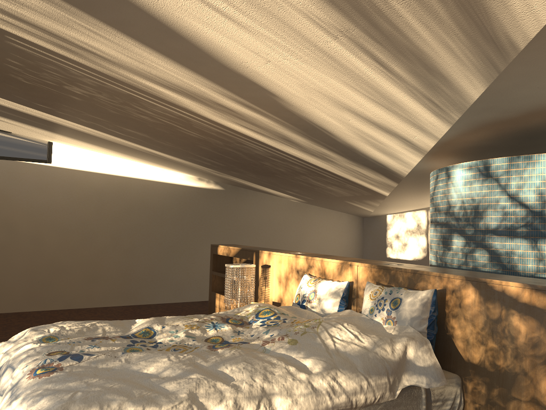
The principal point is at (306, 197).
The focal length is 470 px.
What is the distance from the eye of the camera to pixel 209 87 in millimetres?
3365

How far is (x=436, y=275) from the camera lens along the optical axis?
2.66 metres

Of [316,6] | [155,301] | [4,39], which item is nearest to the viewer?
[316,6]

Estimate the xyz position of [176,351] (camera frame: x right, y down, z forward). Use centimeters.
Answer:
(-64, 76, 235)

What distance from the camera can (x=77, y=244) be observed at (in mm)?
6558

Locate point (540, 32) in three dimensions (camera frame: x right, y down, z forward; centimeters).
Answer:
(102, -71, 203)

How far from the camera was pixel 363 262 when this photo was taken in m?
3.32

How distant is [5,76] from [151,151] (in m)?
2.24

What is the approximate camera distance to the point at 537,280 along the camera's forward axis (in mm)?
2395

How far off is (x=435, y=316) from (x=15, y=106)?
4621 mm

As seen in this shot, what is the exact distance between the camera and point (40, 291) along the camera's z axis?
20.7ft

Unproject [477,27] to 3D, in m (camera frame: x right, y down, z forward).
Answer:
(0.75, -0.75, 2.07)

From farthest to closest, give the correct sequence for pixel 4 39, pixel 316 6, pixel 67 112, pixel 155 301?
pixel 155 301
pixel 67 112
pixel 4 39
pixel 316 6

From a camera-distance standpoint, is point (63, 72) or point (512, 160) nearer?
point (512, 160)

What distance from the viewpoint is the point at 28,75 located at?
374 cm

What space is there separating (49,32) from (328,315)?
242cm

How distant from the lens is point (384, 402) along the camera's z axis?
216 cm

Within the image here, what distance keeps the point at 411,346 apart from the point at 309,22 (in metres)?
1.65

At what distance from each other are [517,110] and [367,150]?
153cm

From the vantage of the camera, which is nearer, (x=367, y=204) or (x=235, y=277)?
(x=235, y=277)

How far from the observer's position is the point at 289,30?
93.1 inches

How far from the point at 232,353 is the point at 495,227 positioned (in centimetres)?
205

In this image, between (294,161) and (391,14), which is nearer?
(391,14)
